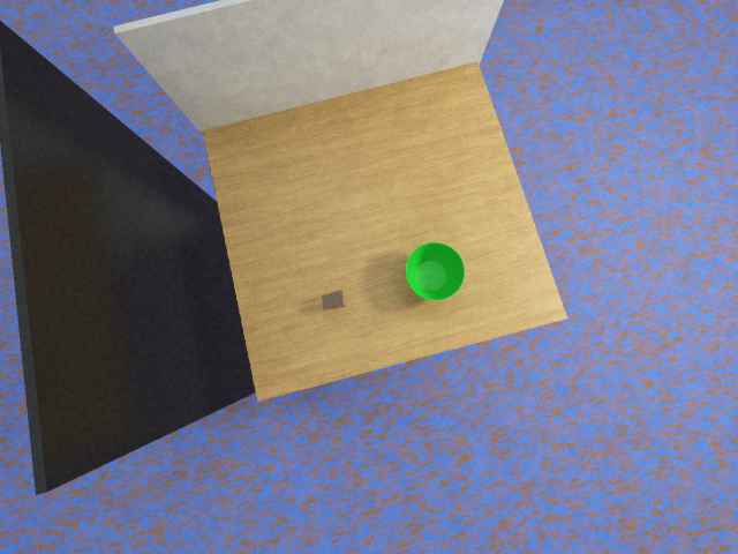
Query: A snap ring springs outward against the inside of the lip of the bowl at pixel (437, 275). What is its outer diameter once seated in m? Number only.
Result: 0.173
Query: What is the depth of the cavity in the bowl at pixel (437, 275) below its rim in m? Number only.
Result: 0.083
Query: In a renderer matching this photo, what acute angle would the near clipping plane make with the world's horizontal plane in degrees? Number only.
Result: 9
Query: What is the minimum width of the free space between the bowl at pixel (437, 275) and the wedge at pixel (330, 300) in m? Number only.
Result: 0.196
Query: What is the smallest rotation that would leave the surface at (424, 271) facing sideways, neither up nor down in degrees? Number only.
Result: 89
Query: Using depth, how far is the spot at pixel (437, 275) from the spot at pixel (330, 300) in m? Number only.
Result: 0.352
